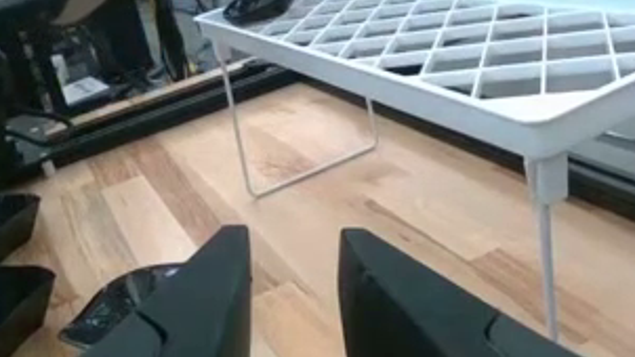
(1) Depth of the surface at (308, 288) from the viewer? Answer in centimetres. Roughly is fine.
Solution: The surface at (308, 288) has a depth from the camera of 43 cm.
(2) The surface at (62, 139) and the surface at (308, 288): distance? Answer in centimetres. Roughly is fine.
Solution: Going straight from the surface at (62, 139) to the surface at (308, 288) covers 40 cm.
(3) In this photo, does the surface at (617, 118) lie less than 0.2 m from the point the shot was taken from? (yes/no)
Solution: no
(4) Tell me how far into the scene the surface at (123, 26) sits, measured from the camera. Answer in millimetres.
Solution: The camera is separated from the surface at (123, 26) by 1214 mm.
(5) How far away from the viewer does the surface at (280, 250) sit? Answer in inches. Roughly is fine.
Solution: The distance between the lens and the surface at (280, 250) is 19 in.
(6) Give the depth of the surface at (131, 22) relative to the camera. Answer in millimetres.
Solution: Along the camera's viewing axis, the surface at (131, 22) is 1218 mm out.
